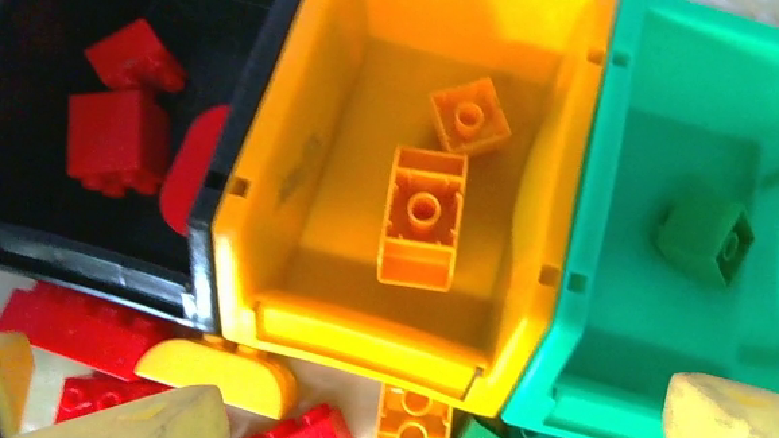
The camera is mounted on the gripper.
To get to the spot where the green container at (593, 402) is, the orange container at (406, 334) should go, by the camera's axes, 0.075 m right, 0.025 m down and 0.008 m back.
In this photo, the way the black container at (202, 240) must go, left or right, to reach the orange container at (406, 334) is right.
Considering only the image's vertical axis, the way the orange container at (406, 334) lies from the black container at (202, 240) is down.
